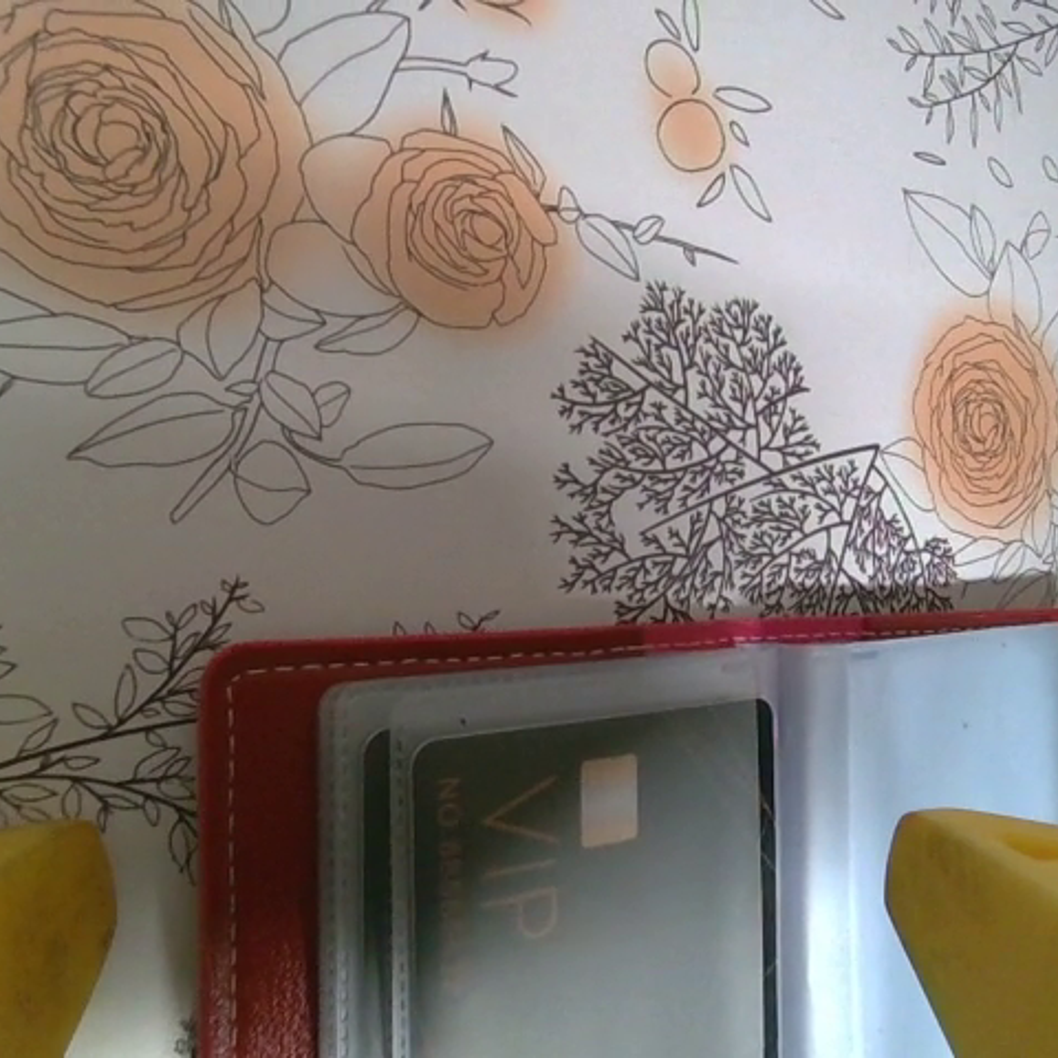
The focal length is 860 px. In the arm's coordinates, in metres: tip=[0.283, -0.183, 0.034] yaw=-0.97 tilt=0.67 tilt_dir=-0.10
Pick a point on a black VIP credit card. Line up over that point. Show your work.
Black VIP credit card: pixel (596, 854)
Spot straight below the gripper: (492, 822)
Error right in the image ≈ 0.013 m
Error up in the image ≈ -0.005 m
Image right, in the arm's axes = (cos(yaw), sin(yaw)) = (cos(-0.97), sin(-0.97)) = (0.565, -0.825)
Image up, in the arm's axes = (-sin(yaw), cos(yaw)) = (0.825, 0.565)
Move = error right × image right + error up × image up = 0.013 × (0.565, -0.825) + (-0.005) × (0.825, 0.565) = (0.003, -0.014) m
Target = tip + move = (0.283, -0.183) + (0.003, -0.014) = (0.286, -0.197) m
Distance to move = √(0.003² + (-0.014)²) = 0.014 m
Lined up before moving (within 0.02 m)? 0.014 < 0.02, so yes
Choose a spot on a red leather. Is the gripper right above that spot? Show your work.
Red leather: pixel (263, 693)
Spot straight below the gripper: (492, 822)
Error right in the image ≈ -0.025 m
Error up in the image ≈ 0.016 m
Image right, in the arm's axes = (cos(yaw), sin(yaw)) = (cos(-0.97), sin(-0.97)) = (0.565, -0.825)
Image up, in the arm's axes = (-sin(yaw), cos(yaw)) = (0.825, 0.565)
Move = error right × image right + error up × image up = -0.025 × (0.565, -0.825) + 0.016 × (0.825, 0.565) = (-0.001, 0.030) m
Target = tip + move = (0.283, -0.183) + (-0.001, 0.030) = (0.282, -0.153) m
Distance to move = √((-0.001)² + 0.030²) = 0.030 m
Lined up (within 0.02 m)? 0.030 ≥ 0.02, so no
